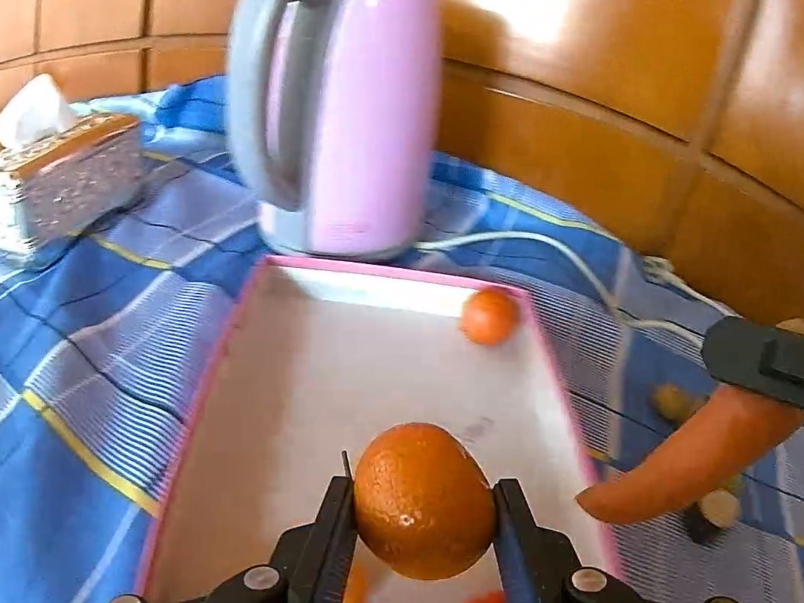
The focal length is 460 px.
To grasp the orange fruit at (424, 497), what opening width is needed? No need to be exact. Tell me briefly.
Answer:
Something like 3 cm.
Which of the two, the orange fruit at (424, 497) or the pink tray at (332, 355), is further from the camera? Tell me briefly.
Answer:
My answer is the pink tray.
Determine the distance from the pink tray at (332, 355) to the orange fruit at (424, 497). No need to be exact. Tell me briefly.
Answer:
I get 19 cm.
